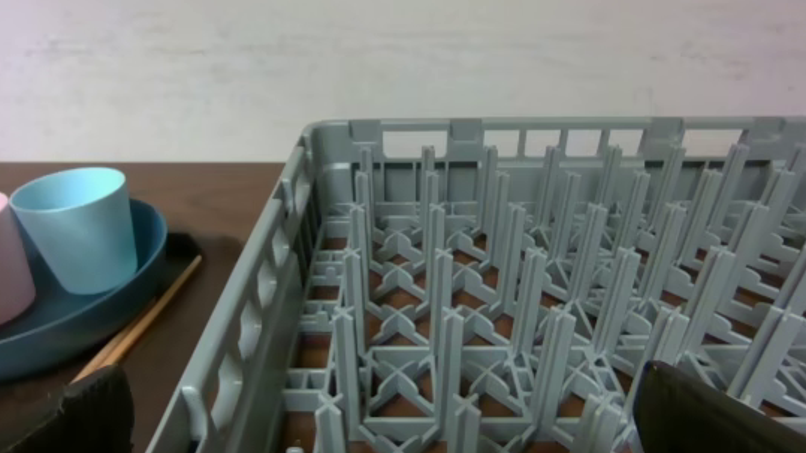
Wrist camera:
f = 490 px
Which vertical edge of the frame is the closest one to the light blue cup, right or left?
left
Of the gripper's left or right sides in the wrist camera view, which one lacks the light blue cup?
right
